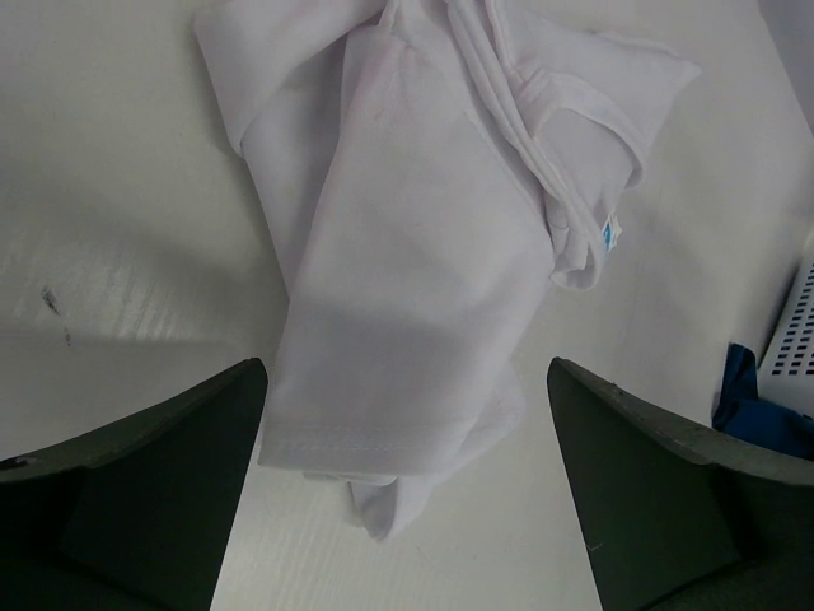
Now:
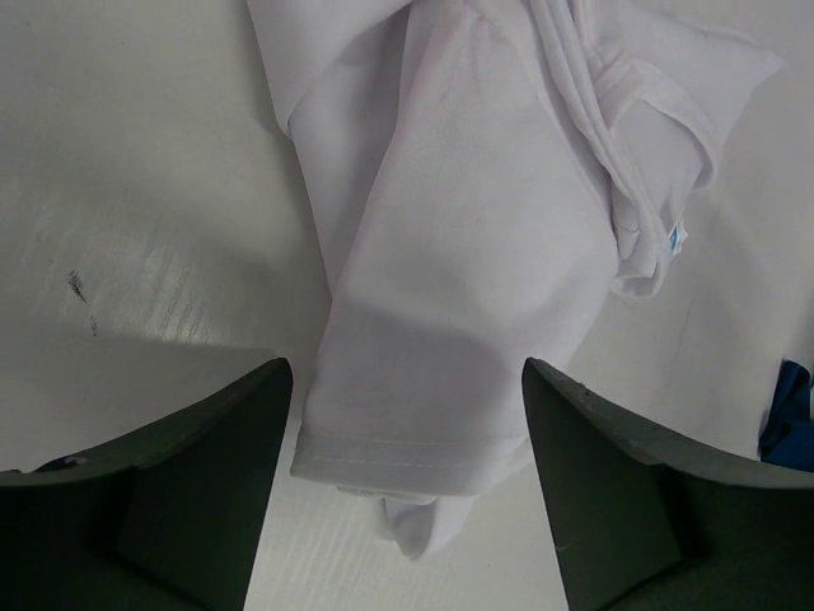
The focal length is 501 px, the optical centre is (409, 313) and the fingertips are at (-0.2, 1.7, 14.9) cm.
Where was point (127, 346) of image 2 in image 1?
[100, 353]
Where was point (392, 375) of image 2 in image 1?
[349, 367]
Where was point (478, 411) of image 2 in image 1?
[430, 396]
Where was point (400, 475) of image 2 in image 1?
[358, 458]
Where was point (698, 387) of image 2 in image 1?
[649, 372]
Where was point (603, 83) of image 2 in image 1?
[524, 97]
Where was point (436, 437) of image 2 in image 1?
[392, 422]
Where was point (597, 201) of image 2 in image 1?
[529, 203]
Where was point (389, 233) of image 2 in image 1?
[337, 239]
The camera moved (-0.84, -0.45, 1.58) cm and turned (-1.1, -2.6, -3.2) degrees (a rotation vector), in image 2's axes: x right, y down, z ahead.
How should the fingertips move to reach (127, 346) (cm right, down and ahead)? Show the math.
In image 1: (100, 353)
Lens distortion: small
Corrected for the turn = (100, 353) rotated by (1.1, 2.6, 3.2) degrees = (129, 326)
Parallax in y = 326 - 346 = -20 px
Pixels from centre = 326 - 313 = 13 px
Depth = (focal length * move down - pixels from centre * move ahead) / parallax = (501 * (-0.45) - 13 * 1.58) / (-20) = (-225.45 - 20.54) / (-20) = -245.99 / (-20) = 12.3 cm
Right of the camera = (x - centre x) * depth / focal length = (127 - 409) * 12.3 / 501 = -6.9 cm
Down from the camera = (y - centre y) * depth / focal length = (346 - 313) * 12.3 / 501 = 0.8 cm
From the fingertips = (right, down, depth) - fingertips = (-6.9, 0.8, 12.3) - (-0.2, 1.7, 14.9) = (-6.7, -0.9, -2.6) cm
Between the fingers? no
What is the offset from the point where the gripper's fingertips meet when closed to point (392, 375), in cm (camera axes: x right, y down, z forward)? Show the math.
In image 1: (349, 367)
Lens distortion: small
Corrected for the turn = (349, 367) rotated by (1.1, 2.6, 3.2) degrees = (369, 354)
Parallax in x = 369 - 392 = -23 px
Pixels from centre = 369 - 409 = -40 px
Depth = (focal length * move right - pixels from centre * move ahead) / parallax = (501 * (-0.84) - (-40) * 1.58) / (-23) = (-420.84 - (-63.2)) / (-23) = -357.64 / (-23) = 15.5 cm
Right of the camera = (x - centre x) * depth / focal length = (392 - 409) * 15.5 / 501 = -0.5 cm
Down from the camera = (y - centre y) * depth / focal length = (375 - 313) * 15.5 / 501 = 1.9 cm
From the fingertips = (right, down, depth) - fingertips = (-0.5, 1.9, 15.5) - (-0.2, 1.7, 14.9) = (-0.3, 0.2, 0.6) cm
Between the fingers? yes
